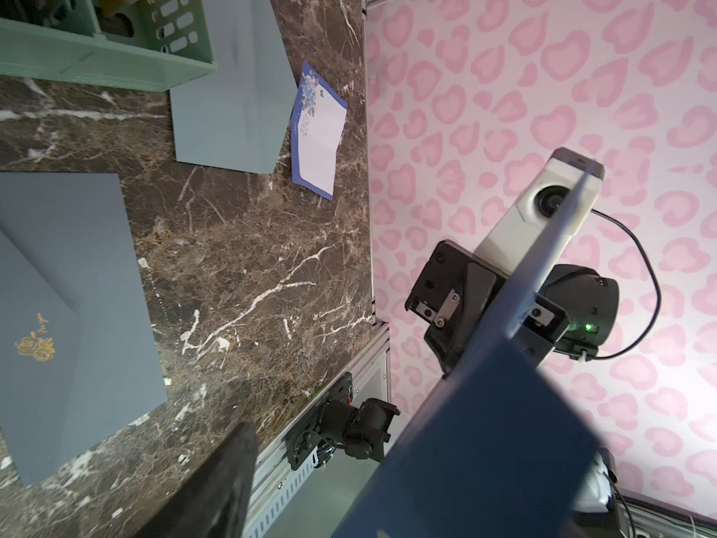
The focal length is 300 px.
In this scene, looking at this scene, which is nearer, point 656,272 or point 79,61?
point 79,61

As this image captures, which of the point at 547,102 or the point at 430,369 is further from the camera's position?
the point at 430,369

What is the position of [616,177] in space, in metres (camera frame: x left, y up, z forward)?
(-0.462, 0.153, 0.534)

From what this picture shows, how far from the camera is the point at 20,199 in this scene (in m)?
0.22

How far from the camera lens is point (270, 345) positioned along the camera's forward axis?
1.487 ft

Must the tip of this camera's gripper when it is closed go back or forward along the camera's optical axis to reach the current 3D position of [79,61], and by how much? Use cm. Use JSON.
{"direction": "forward", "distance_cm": 10.3}

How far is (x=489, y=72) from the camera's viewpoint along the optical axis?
1.926ft

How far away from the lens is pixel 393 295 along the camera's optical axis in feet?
2.70

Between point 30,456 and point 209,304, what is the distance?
6.93 inches

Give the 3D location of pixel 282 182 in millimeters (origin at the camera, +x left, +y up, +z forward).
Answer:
(113, 119, 445)

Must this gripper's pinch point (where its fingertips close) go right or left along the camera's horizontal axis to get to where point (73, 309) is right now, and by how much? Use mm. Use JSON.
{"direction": "left", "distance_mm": 237}

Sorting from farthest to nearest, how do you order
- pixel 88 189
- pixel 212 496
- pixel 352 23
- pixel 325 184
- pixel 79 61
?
pixel 352 23
pixel 325 184
pixel 88 189
pixel 79 61
pixel 212 496

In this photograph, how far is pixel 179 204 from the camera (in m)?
0.32

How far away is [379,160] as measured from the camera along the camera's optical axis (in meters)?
0.74

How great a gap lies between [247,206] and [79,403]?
0.812ft

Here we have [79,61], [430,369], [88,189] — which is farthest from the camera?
[430,369]

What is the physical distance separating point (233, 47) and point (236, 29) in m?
0.02

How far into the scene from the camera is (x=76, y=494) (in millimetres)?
265

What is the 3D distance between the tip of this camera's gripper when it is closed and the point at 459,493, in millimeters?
34

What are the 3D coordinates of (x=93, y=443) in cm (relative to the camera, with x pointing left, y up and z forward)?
(23.7, -14.7, 27.1)

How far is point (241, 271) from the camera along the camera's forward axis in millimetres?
395

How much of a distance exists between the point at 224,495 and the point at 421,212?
2.325 feet

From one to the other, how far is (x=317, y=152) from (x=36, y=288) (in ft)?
1.25

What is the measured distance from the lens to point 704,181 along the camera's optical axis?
48.2 cm

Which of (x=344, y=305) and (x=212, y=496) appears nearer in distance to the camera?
(x=212, y=496)

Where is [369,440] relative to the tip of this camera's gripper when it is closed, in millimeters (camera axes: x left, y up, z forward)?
(-18, -216, 406)

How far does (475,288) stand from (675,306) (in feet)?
1.99
